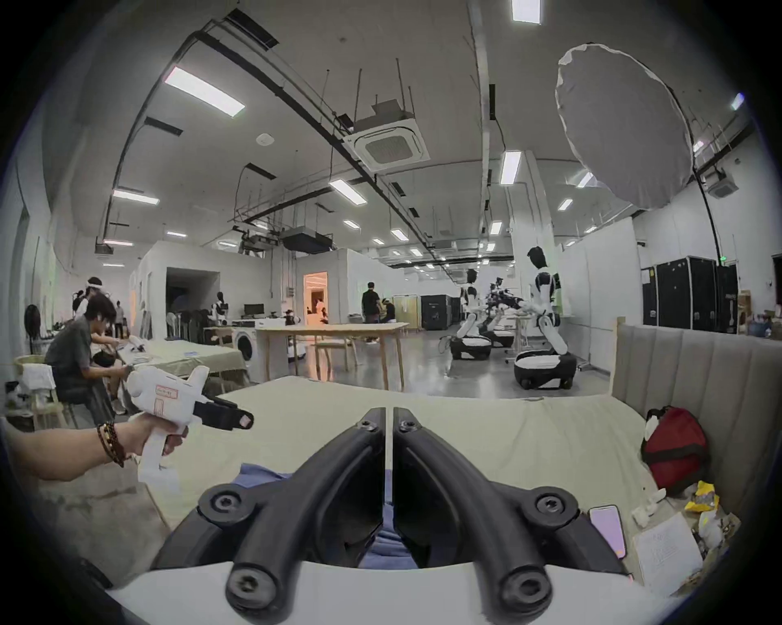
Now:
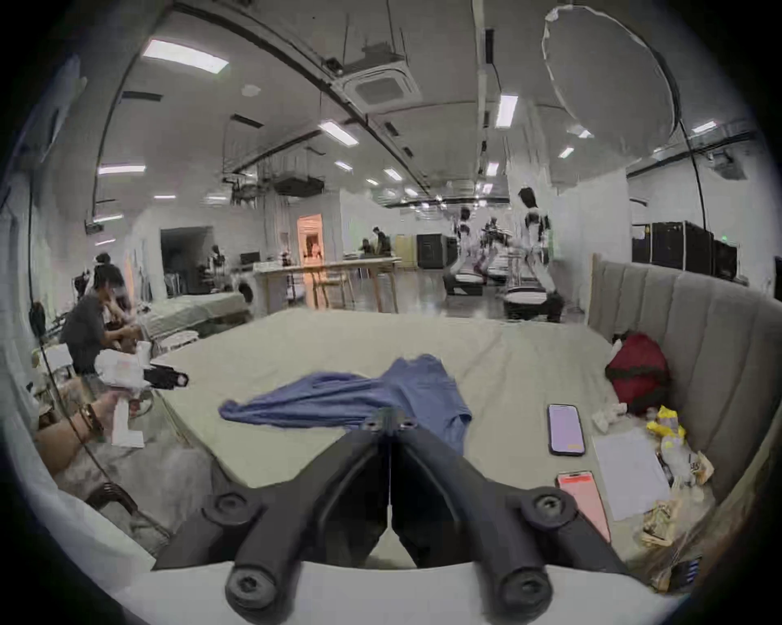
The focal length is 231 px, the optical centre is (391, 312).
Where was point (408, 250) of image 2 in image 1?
[412, 310]
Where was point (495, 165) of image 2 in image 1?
[498, 223]
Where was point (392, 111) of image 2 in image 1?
[400, 171]
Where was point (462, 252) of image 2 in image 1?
[469, 315]
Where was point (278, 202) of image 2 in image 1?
[285, 256]
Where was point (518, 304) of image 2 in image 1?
[530, 370]
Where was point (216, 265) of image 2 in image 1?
[219, 313]
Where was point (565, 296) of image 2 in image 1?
[576, 355]
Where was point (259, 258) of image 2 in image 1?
[263, 311]
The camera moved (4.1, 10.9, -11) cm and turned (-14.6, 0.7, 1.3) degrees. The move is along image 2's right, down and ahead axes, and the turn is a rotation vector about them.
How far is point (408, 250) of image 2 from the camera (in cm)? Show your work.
Match in image 1: (412, 310)
Lens distortion: small
Without the rotation = (412, 310) rotated by (14.6, -0.7, -1.3) degrees = (409, 249)
Disparity in x = 409 − 408 = 1 px, too small to triangulate
Depth ≈ 826.5 cm
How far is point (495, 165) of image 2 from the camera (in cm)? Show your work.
Match in image 1: (498, 223)
Lens distortion: too large to triangulate
Depth ≈ 567.8 cm
